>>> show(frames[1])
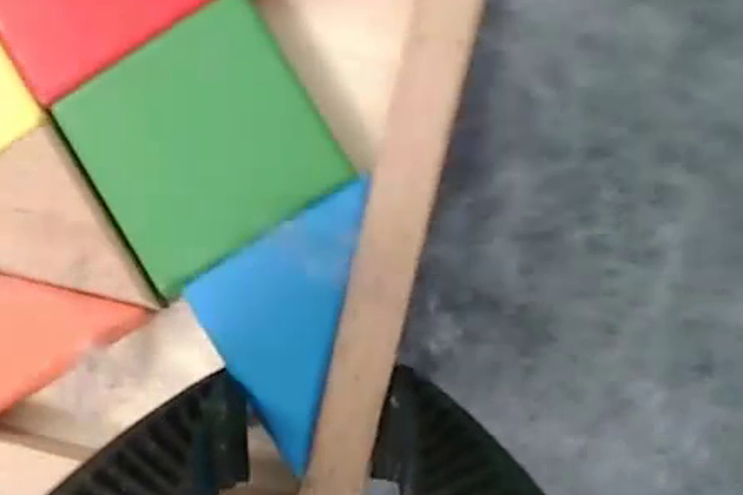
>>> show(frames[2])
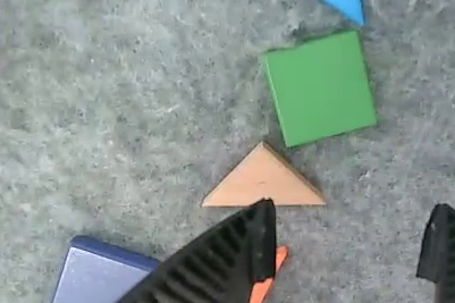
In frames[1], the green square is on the left.
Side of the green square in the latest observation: right.
